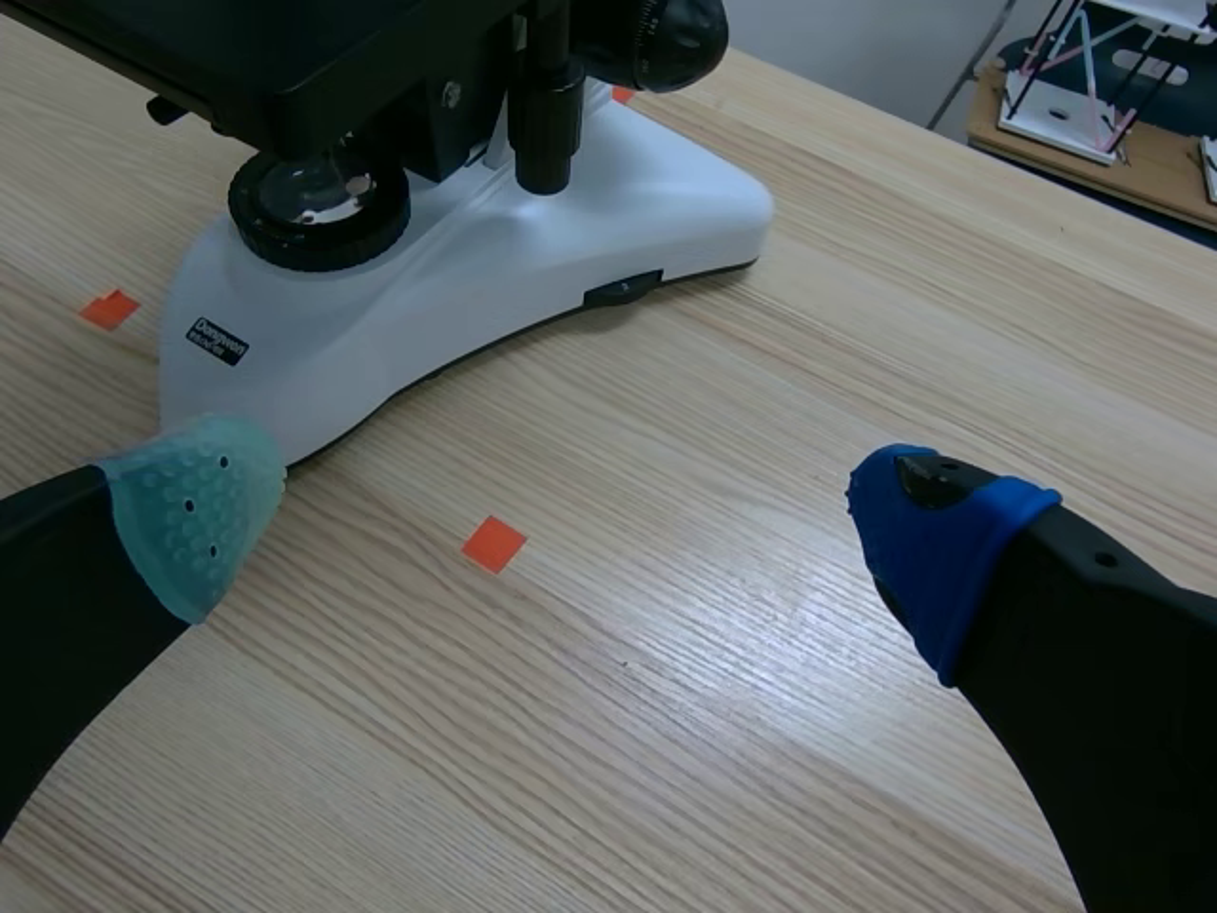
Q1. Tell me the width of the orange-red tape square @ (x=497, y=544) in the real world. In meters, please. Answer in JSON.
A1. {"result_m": 0.019}

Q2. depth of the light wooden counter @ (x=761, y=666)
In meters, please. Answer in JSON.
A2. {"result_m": 0.289}

